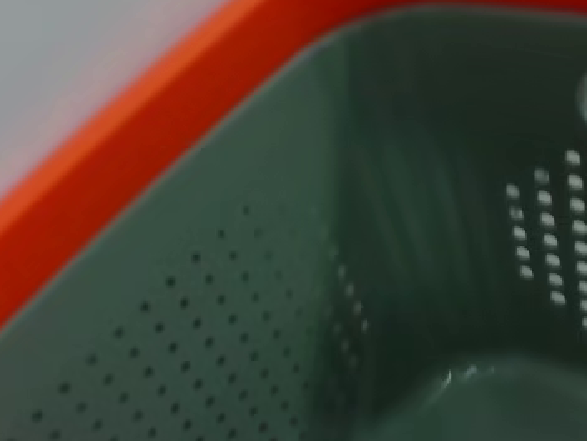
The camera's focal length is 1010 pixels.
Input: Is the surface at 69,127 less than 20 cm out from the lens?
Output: no
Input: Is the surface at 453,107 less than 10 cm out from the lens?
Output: no
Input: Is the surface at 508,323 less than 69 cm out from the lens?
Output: yes
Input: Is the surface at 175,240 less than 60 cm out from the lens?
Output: yes
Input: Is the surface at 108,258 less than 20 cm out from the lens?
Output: no
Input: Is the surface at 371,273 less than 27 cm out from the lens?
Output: no
